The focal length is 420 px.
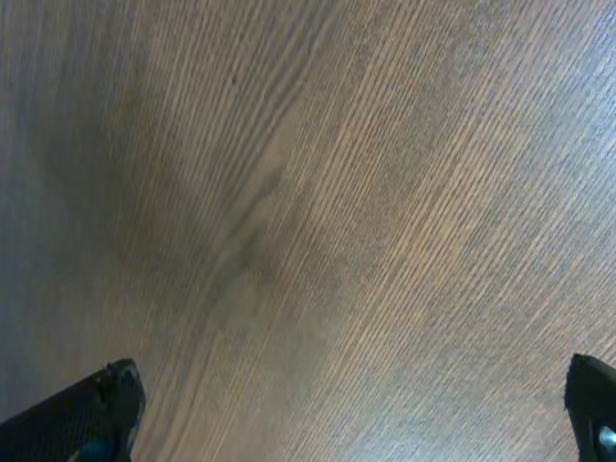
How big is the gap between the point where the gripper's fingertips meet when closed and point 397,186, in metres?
0.12

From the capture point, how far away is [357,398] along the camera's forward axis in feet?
0.78

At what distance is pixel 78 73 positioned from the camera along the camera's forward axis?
23.2cm

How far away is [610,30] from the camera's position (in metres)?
0.15

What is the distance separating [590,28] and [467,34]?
4.8 centimetres

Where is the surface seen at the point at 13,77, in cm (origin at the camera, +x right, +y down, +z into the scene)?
(-16.4, -8.6, 24.5)

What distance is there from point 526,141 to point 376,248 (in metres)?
0.09

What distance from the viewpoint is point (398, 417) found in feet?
0.77

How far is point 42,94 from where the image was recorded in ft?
0.80

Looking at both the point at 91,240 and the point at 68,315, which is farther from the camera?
the point at 68,315

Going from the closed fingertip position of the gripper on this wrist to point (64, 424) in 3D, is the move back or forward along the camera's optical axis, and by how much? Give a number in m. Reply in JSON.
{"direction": "back", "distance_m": 0.019}

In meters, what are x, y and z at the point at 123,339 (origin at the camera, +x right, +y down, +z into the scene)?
(-0.118, 0.070, 0.278)

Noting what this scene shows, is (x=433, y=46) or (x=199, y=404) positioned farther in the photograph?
(x=199, y=404)

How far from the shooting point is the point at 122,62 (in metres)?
0.22

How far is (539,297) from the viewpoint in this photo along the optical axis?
0.629ft

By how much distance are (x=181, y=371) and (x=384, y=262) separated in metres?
0.15

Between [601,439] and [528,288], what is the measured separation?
0.13 metres

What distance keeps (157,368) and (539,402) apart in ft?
0.75

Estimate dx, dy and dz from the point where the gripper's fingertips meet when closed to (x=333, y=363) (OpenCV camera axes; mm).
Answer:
(7, 41, 142)

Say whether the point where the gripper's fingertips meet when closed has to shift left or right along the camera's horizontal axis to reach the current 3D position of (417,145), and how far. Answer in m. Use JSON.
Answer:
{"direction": "right", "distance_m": 0.043}

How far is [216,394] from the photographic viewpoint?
269 millimetres

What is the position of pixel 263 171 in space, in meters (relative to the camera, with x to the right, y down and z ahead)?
(-0.022, -0.031, 0.216)

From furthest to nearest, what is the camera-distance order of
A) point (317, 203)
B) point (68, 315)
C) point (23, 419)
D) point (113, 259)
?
point (68, 315) → point (113, 259) → point (317, 203) → point (23, 419)

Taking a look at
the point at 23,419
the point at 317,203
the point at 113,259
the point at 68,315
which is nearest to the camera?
the point at 23,419

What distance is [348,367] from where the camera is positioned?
0.769 ft

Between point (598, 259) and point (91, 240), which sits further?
point (91, 240)

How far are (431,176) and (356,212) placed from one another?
0.04m
